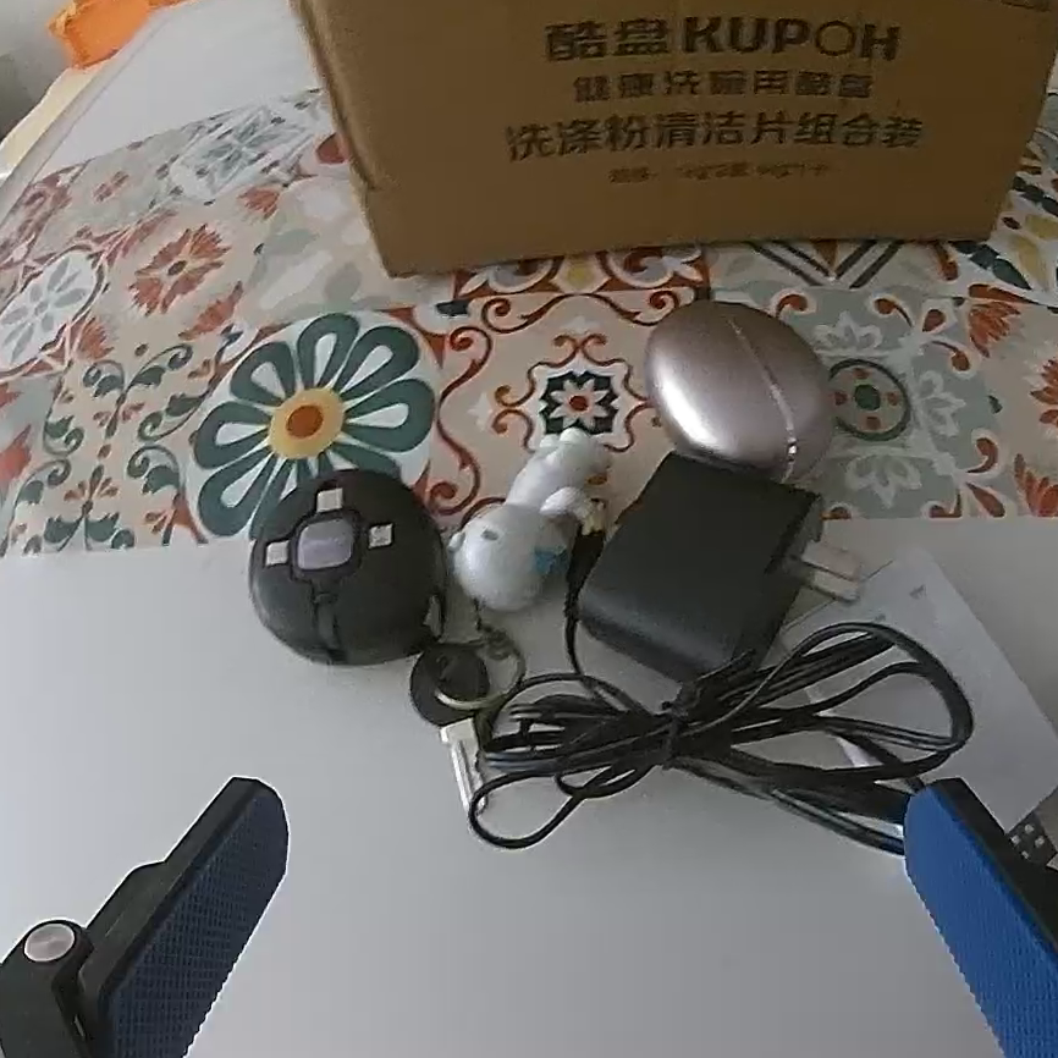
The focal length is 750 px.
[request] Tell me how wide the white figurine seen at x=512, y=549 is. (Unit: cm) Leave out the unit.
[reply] 2.2
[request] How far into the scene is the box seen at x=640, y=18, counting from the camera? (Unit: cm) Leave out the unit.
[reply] 16.3
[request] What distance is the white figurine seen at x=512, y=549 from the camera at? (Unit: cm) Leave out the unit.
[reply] 18.4
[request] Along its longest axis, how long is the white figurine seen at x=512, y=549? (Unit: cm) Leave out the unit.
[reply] 5.3
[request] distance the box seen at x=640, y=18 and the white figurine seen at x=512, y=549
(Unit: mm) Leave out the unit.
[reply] 149
